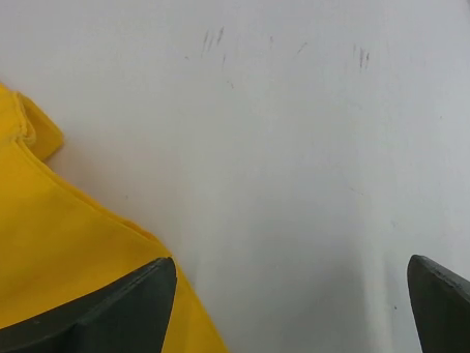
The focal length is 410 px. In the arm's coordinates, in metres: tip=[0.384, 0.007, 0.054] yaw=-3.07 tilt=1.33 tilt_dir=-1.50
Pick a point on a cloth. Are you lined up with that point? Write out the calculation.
Cloth: pixel (34, 245)
Spot straight below the gripper: (292, 295)
Error right in the image: about -0.104 m
Error up in the image: about 0.012 m
Image right, in the arm's axes = (cos(yaw), sin(yaw)) = (cos(-3.07), sin(-3.07)) = (-0.997, -0.072)
Image up, in the arm's axes = (-sin(yaw), cos(yaw)) = (0.072, -0.997)
Move = error right * image right + error up * image up = -0.104 * (-0.997, -0.072) + 0.012 * (0.072, -0.997) = (0.105, -0.004) m
Goal = tip + move = (0.384, 0.007) + (0.105, -0.004) = (0.489, 0.003) m
Length of the move = sqrt(0.105^2 + (-0.004)^2) = 0.105 m
Lined up (within 0.02 m)? 0.105 >= 0.02, so no
